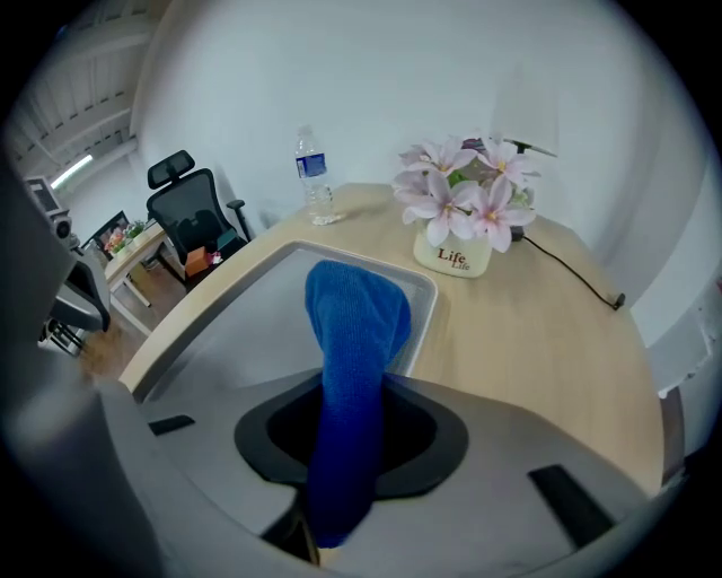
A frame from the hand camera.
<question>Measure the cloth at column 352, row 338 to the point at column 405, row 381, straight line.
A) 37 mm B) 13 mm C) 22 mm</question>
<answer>A)</answer>
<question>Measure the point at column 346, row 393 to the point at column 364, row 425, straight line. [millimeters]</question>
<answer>18 mm</answer>
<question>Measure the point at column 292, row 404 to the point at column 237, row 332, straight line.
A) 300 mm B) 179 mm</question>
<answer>B)</answer>
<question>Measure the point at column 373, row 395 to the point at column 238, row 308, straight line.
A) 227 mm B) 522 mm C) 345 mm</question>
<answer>A)</answer>
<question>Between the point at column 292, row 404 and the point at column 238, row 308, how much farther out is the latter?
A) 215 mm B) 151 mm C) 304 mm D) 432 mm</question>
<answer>B)</answer>
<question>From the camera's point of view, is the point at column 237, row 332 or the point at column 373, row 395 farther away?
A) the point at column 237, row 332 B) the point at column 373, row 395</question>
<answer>A)</answer>
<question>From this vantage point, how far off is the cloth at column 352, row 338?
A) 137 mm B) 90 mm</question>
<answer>B)</answer>
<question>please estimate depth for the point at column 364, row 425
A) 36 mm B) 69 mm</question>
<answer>B)</answer>
